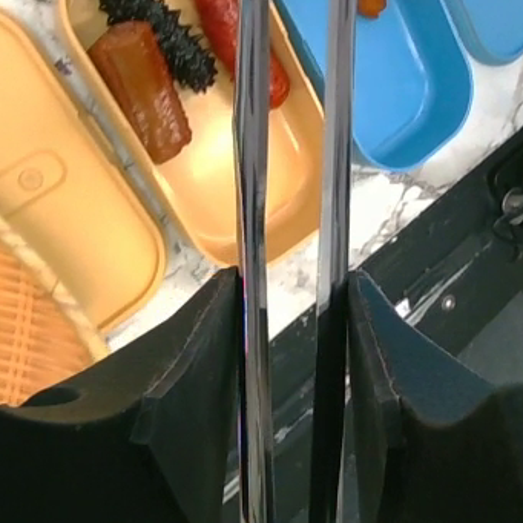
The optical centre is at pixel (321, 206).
Operator: Tell me the x, y and z of the food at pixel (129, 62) as seen from the camera, in inches, with x right, y down, z forward.
Robot: (-3.7, -2.8, 11.6)
